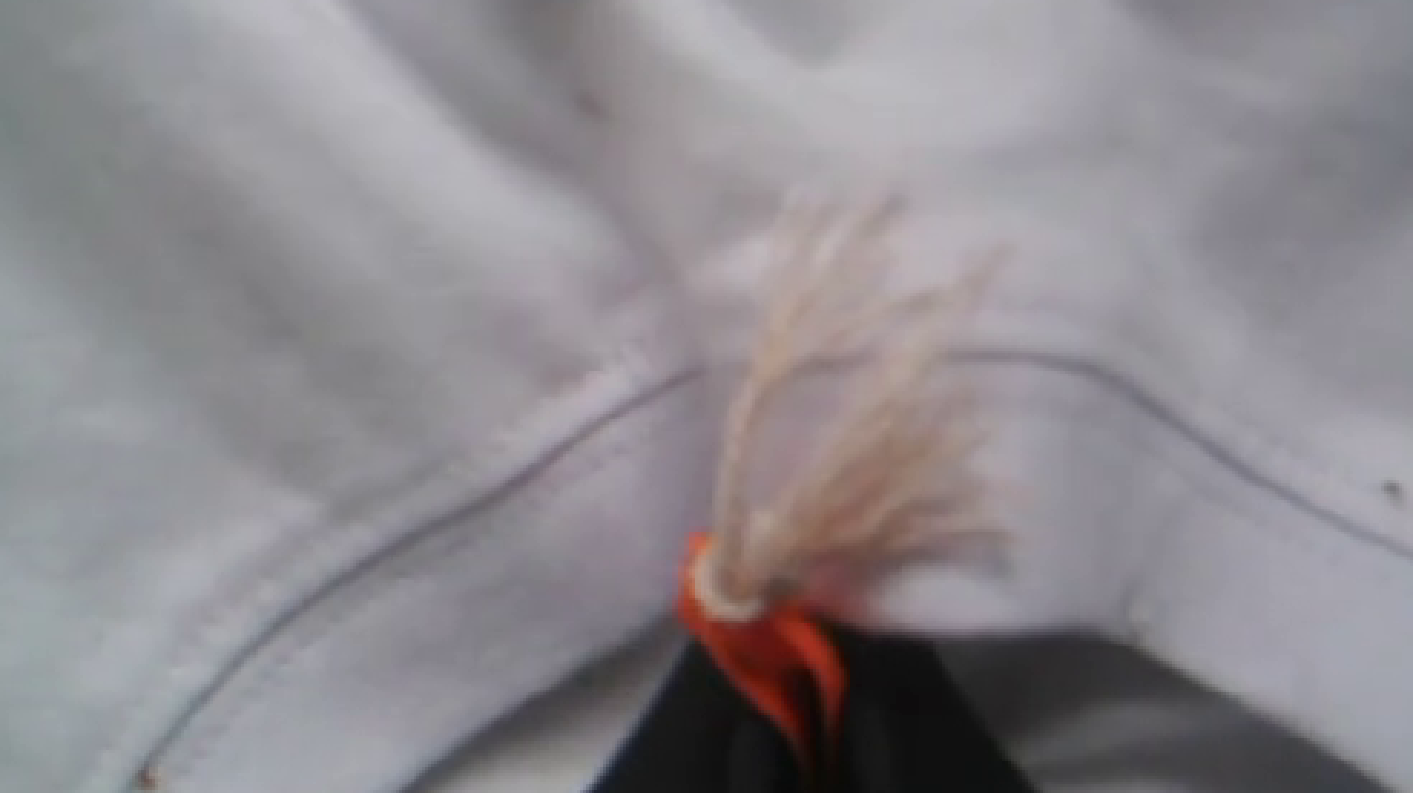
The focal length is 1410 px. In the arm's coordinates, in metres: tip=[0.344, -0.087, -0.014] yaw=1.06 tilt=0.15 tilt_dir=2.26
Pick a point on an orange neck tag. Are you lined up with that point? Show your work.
Orange neck tag: pixel (762, 650)
Where the gripper would land: (813, 650)
Error right in the image: about -0.006 m
Error up in the image: about 0.010 m
Image right, in the arm's axes = (cos(yaw), sin(yaw)) = (cos(1.06), sin(1.06)) = (0.489, 0.872)
Image up, in the arm's axes = (-sin(yaw), cos(yaw)) = (-0.872, 0.489)
Move = error right * image right + error up * image up = -0.006 * (0.489, 0.872) + 0.010 * (-0.872, 0.489) = (-0.012, 0.000) m
Target = tip + move = (0.344, -0.087) + (-0.012, 0.000) = (0.332, -0.087) m
Distance to move = sqrt((-0.012)^2 + 0.000^2) = 0.012 m
Lined up (within 0.02 m)? 0.012 < 0.02, so yes
